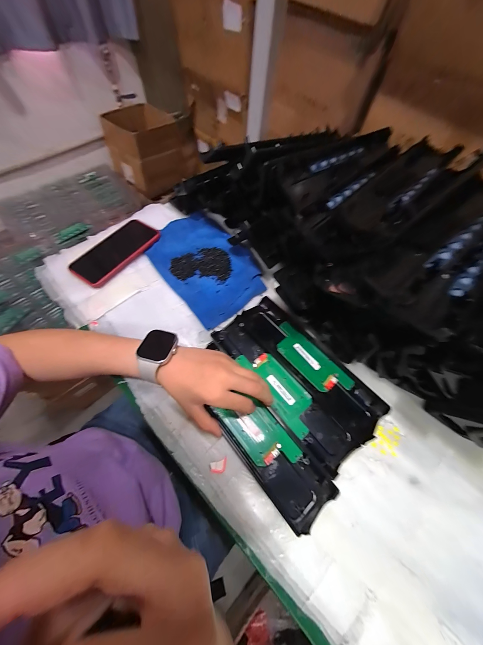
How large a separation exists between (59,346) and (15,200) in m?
1.44

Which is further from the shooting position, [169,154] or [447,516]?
[169,154]

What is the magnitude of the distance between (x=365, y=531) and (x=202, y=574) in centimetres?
26.6

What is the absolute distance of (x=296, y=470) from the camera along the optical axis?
0.942 ft

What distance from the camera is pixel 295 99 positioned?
99.8 centimetres

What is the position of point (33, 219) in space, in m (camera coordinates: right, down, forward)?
(-1.091, -0.541, 1.188)

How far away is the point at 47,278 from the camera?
15.94 inches

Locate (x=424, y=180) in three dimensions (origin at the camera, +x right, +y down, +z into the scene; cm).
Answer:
(25.3, -19.7, 31.4)

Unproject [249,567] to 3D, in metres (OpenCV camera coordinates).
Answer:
(0.027, 0.884, 0.818)

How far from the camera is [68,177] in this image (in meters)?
1.33

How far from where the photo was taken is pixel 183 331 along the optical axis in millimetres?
371

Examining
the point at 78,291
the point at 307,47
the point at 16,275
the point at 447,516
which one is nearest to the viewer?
the point at 447,516

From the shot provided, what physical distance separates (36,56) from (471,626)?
6.370ft

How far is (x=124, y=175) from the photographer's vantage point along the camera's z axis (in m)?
1.38

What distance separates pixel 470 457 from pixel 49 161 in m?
1.95

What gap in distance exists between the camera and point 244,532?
26.2 centimetres

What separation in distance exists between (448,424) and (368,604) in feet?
0.77

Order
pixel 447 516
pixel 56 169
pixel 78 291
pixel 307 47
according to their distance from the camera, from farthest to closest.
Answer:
pixel 56 169 > pixel 307 47 > pixel 78 291 > pixel 447 516

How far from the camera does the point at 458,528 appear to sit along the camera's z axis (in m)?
0.27

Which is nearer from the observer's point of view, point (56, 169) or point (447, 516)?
point (447, 516)

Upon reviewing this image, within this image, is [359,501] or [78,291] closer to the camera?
[359,501]

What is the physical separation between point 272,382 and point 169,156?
163.2cm

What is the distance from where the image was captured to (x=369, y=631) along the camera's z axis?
0.23 metres
